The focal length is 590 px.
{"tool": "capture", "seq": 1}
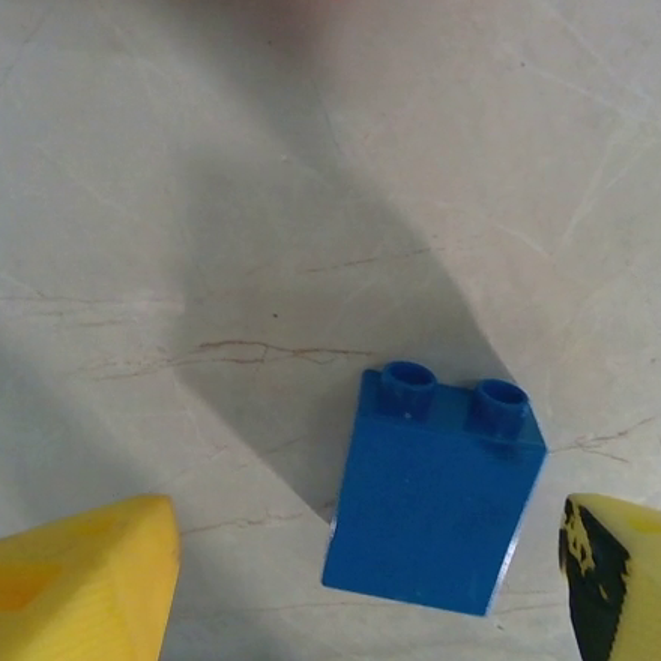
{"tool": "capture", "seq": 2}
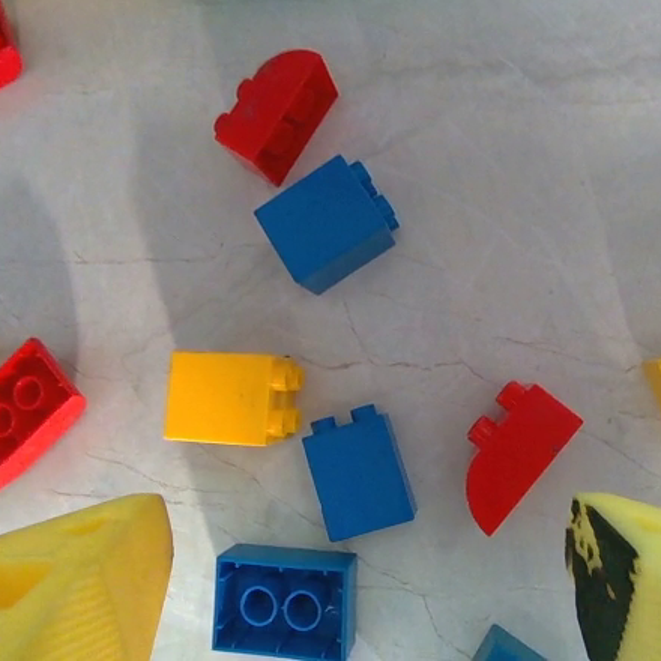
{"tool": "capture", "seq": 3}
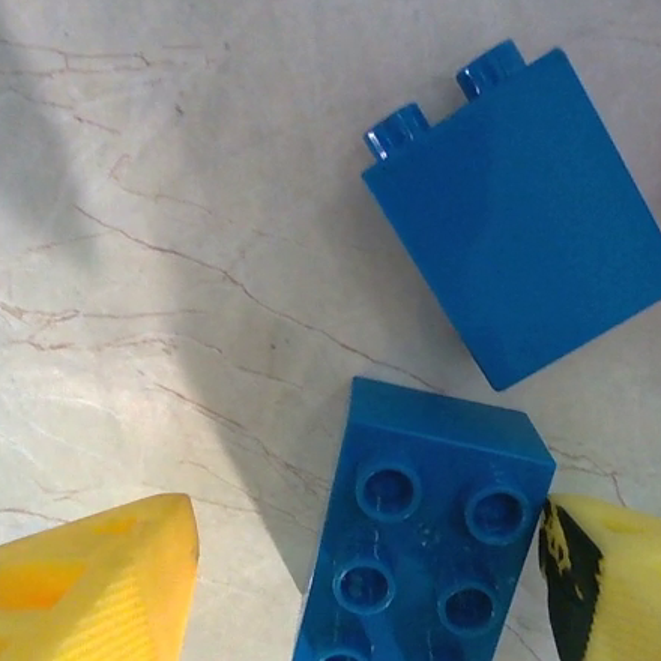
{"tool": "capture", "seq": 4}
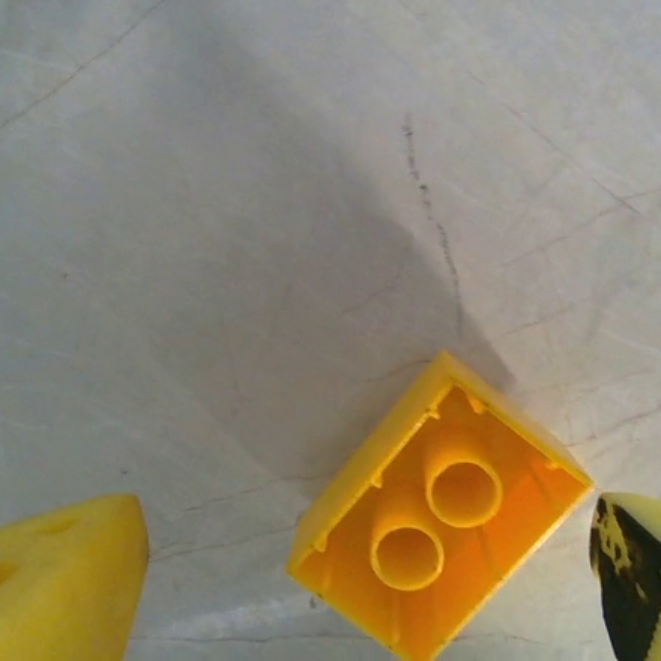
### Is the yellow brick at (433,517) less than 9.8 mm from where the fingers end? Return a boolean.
false

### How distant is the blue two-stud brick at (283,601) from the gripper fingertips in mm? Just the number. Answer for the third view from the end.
138

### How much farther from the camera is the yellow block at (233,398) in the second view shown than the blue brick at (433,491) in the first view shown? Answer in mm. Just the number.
107

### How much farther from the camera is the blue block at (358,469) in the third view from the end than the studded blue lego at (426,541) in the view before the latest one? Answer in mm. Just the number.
124

